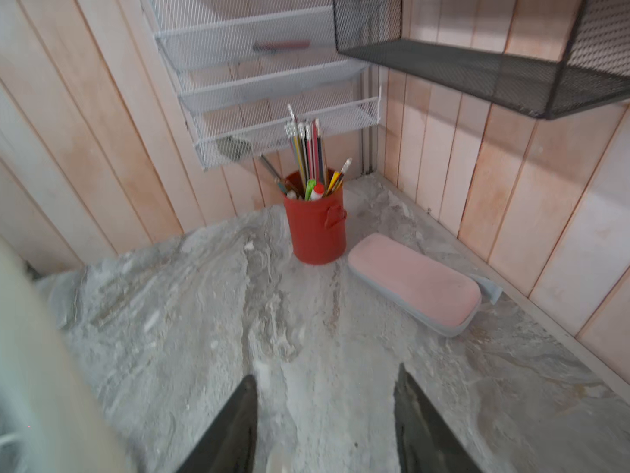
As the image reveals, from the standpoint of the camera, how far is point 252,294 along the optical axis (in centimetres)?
44.1

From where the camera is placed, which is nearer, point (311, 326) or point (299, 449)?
point (299, 449)

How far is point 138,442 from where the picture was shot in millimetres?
316

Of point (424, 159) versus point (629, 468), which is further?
point (424, 159)

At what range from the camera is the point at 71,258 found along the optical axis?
23.31 inches

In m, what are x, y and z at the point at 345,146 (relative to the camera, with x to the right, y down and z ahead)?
(0.068, -0.186, 0.630)

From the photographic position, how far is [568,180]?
30.4 cm

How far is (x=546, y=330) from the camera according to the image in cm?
33.4

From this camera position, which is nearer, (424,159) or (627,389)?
(627,389)

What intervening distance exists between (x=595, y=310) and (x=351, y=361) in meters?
0.281

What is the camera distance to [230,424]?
0.245 ft

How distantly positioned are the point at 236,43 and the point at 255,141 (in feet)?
0.438

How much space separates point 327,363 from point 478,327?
0.190 metres

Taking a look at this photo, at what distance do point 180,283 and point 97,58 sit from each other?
0.344 m

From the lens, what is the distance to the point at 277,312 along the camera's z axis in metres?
0.412

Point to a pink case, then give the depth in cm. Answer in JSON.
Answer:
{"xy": [415, 284], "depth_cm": 36.5}

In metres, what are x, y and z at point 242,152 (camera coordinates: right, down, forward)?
(-0.117, -0.129, 0.478)

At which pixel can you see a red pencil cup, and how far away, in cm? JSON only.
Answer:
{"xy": [315, 226], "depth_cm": 42.3}

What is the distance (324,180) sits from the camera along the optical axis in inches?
16.89
